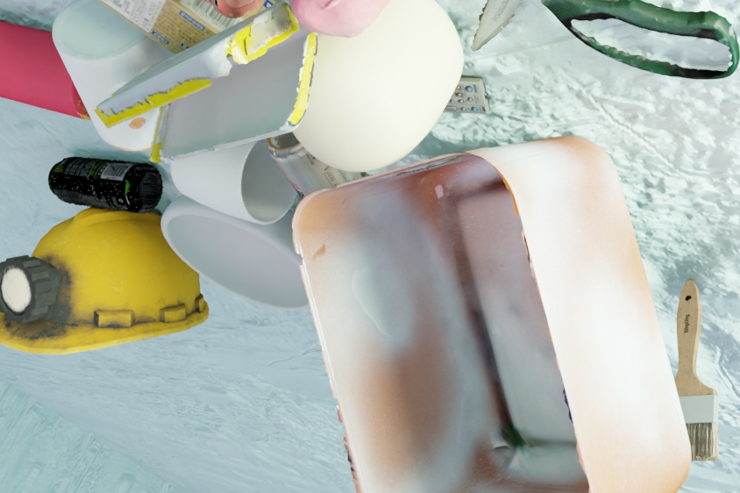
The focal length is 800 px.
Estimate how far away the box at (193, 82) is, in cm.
50.2
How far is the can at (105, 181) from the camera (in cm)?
86.4
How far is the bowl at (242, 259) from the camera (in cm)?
80.4
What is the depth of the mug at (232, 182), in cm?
70.6
